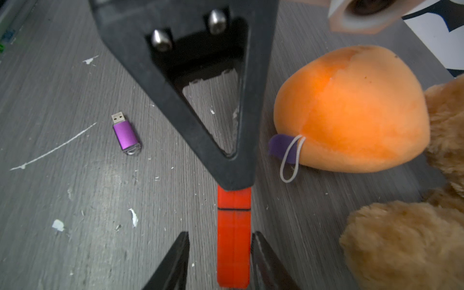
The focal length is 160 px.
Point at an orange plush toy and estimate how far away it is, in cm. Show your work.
Position in the image: (350, 105)
Endpoints: (346, 47), (351, 172)
Span in the image = √((351 − 346)² + (172 − 47)²) = 125 px
Actual span ≈ 9.8 cm
Depth = focal length × actual span / span in the image = 160 × 9.8 / 125 = 12.5 cm
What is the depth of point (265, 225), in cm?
15.6
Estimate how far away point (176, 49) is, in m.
0.062
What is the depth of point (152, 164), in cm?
16.9
